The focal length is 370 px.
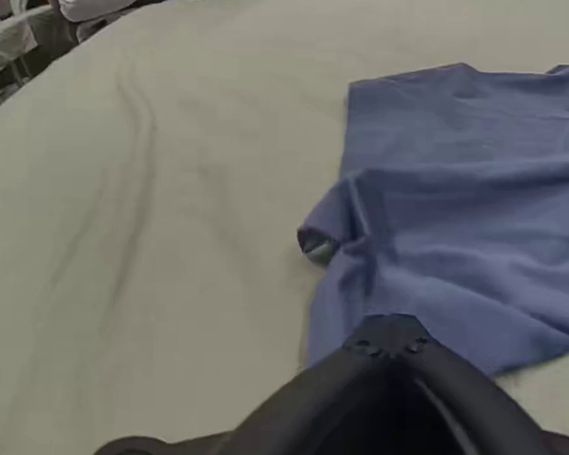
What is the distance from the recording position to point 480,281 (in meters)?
0.181

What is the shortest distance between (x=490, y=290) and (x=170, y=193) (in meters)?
0.249

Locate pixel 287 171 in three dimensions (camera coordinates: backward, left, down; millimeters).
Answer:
(-293, -2, -44)

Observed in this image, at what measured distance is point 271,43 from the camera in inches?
20.20

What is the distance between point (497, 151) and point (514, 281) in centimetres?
12.8

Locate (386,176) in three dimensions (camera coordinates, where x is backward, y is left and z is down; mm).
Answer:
(-230, -66, -33)

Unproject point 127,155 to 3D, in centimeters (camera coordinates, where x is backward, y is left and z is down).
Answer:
(-36.4, 16.5, -6.7)

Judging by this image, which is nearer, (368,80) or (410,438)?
(410,438)

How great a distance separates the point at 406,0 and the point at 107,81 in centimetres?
56.6

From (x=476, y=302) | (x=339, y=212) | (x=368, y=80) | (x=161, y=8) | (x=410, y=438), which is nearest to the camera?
(x=410, y=438)

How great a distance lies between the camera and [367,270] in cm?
20.9

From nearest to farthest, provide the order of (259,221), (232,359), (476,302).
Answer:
(476,302), (232,359), (259,221)

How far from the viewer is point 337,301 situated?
0.201m

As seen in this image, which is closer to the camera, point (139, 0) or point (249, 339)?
point (249, 339)

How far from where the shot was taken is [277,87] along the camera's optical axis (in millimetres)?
399

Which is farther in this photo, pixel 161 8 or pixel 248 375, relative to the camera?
pixel 161 8

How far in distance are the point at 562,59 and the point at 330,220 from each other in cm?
40.4

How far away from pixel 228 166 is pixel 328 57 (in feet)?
0.756

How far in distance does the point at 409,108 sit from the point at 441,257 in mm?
172

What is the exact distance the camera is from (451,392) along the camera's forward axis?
72 millimetres

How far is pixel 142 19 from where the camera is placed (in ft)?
2.737

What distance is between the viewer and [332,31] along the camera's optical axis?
50.8 cm

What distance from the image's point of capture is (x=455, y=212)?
0.702 feet
